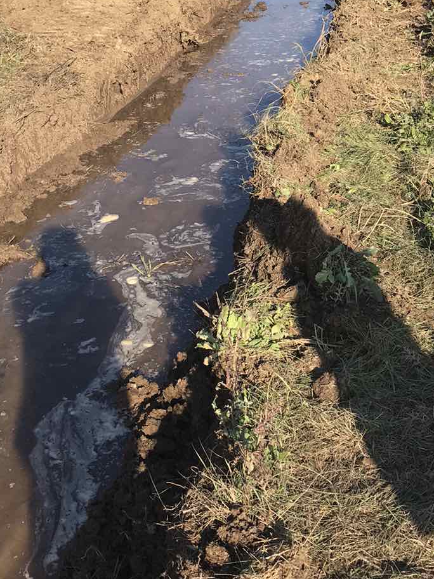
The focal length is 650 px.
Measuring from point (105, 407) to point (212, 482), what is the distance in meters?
1.48

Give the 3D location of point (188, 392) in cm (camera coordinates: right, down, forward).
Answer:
(-19, 66, 437)

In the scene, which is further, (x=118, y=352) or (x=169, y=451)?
(x=118, y=352)

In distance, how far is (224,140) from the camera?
811cm

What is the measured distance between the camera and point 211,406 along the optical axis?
4.14m

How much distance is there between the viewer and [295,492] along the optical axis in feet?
10.7

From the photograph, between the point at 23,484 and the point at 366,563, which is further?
the point at 23,484

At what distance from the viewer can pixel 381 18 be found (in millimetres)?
9383

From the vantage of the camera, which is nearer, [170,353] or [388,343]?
[388,343]

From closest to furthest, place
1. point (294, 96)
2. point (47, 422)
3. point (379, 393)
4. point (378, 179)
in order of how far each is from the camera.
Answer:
point (379, 393) < point (47, 422) < point (378, 179) < point (294, 96)

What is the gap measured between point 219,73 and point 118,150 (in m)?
3.08

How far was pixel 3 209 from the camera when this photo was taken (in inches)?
257

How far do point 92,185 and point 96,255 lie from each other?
4.58 ft

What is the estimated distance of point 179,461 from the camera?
4.01 metres

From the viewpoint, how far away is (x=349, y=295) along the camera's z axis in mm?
4283

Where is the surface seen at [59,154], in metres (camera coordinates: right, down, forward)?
(-1.89, -1.62, 7.56)

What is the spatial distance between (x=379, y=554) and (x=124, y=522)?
1453 millimetres

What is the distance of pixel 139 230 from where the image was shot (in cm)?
645

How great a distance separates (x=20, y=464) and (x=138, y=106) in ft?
20.0

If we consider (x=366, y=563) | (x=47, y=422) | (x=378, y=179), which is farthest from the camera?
(x=378, y=179)

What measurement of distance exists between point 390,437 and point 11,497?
2.26 metres

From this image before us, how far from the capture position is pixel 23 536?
12.6 feet

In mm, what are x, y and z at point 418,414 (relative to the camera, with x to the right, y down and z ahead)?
(1053, 640, 3576)
